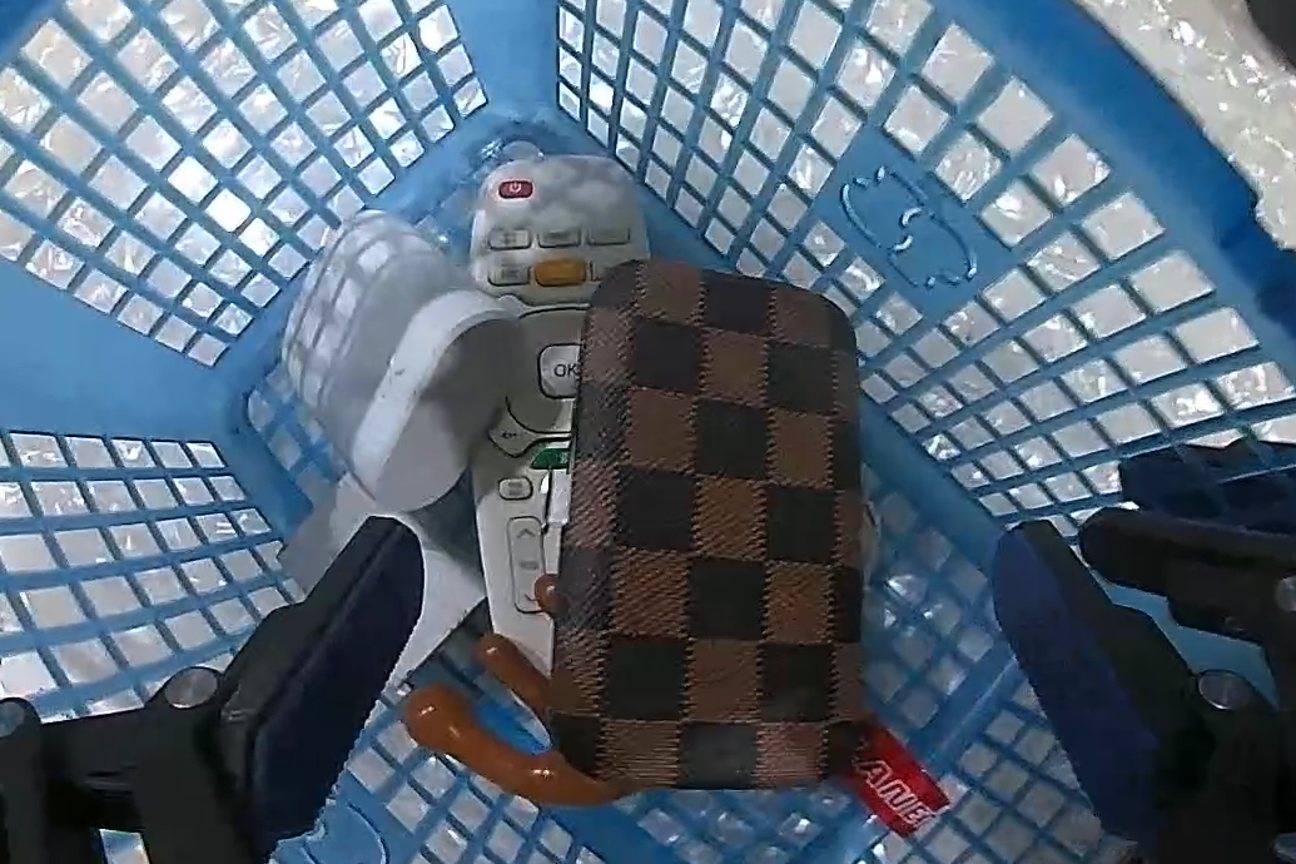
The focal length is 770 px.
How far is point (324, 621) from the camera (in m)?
0.081
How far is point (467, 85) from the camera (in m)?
0.198
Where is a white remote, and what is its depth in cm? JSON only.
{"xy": [551, 224], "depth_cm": 19.1}
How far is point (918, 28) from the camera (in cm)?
11.1
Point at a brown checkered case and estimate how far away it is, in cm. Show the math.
Pixel: (711, 540)
Edge pixels: (568, 520), (860, 530)
Apparent span = √((860 - 568)² + (530 - 520)²) = 292 px
Actual span ≈ 5.8 cm
Depth = focal length · actual span / apparent span = 770 · 5.8 / 292 = 15.3 cm
